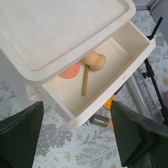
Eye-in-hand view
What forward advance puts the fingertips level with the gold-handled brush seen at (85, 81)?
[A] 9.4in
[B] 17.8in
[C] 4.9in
C
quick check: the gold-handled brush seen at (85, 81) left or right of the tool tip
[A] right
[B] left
A
